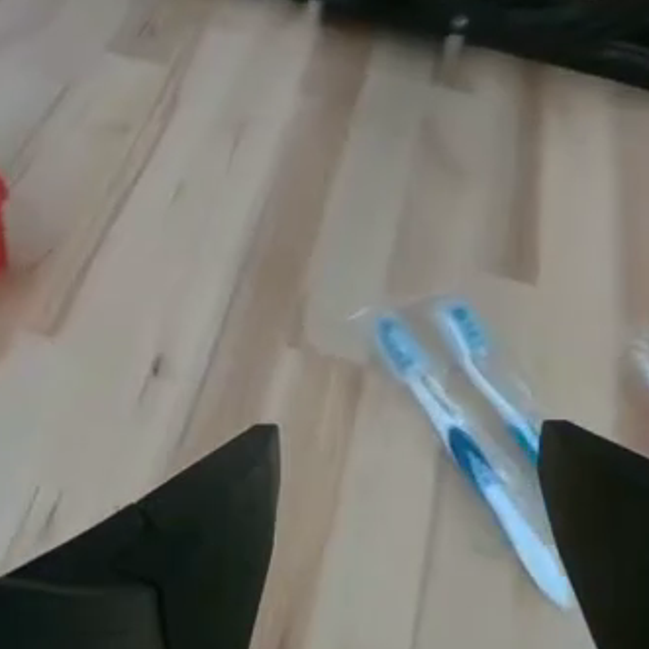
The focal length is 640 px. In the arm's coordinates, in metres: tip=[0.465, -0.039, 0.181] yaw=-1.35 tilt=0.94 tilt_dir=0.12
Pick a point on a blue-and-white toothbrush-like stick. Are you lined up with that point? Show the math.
Blue-and-white toothbrush-like stick: at (400, 349)
Going straight down, the gripper lands at: (327, 630)
Offset right in the picture ≈ 0.035 m
Offset up in the picture ≈ 0.138 m
Picture right, in the arm's axes = (cos(yaw), sin(yaw)) = (cos(-1.35), sin(-1.35)) = (0.219, -0.976)
Picture up, in the arm's axes = (-sin(yaw), cos(yaw)) = (0.976, 0.219)
Move = offset right × picture right + offset up × picture up = 0.035 × (0.219, -0.976) + 0.138 × (0.976, 0.219) = (0.142, -0.004) m
Target = tip + move = (0.465, -0.039) + (0.142, -0.004) = (0.607, -0.043) m
Length of the move = √(0.142² + (-0.004)²) = 0.142 m
Lined up (within 0.02 m)? 0.142 ≥ 0.02, so no
